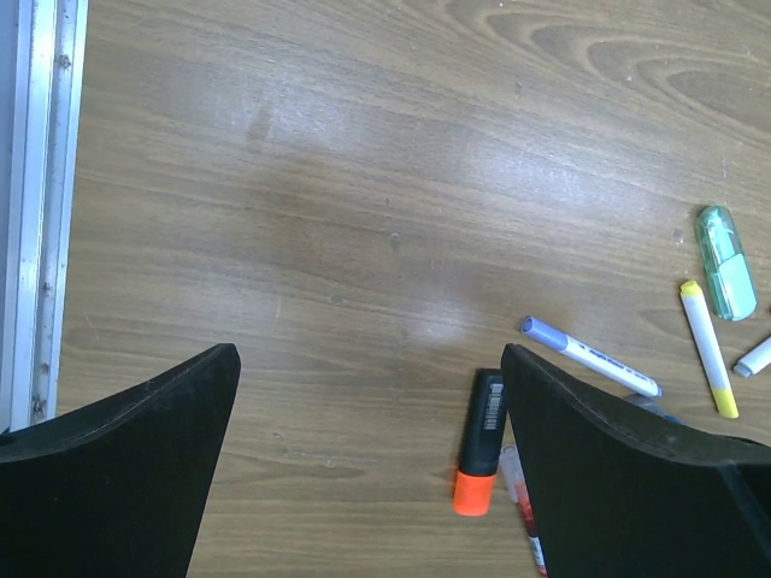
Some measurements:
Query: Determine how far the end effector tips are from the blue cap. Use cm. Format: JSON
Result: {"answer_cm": 18.4}
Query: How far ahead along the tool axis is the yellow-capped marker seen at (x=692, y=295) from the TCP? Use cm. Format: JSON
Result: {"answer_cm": 12.4}
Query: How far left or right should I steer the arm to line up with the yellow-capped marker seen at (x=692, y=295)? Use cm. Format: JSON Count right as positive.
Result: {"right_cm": 21.5}
